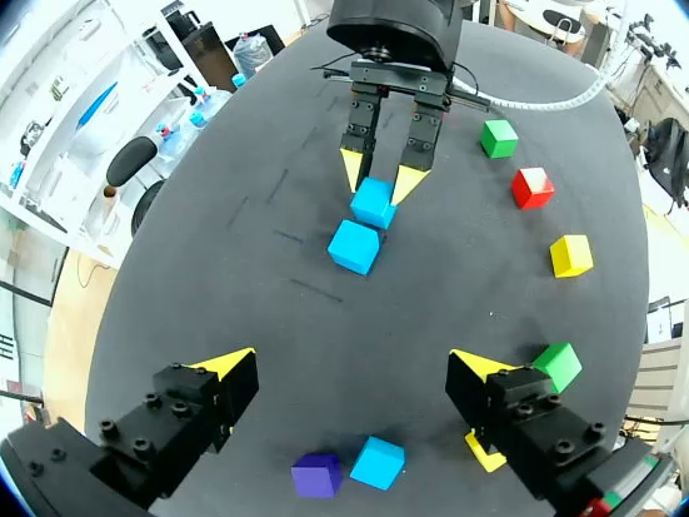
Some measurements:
From the camera's viewpoint, the closer of the spot at [324, 165] and the spot at [375, 366] is the spot at [375, 366].
Looking through the camera, the spot at [301, 304] is about 22.7 cm away.
Seen from the camera, the spot at [183, 71] lies at a depth of 97.1 cm.
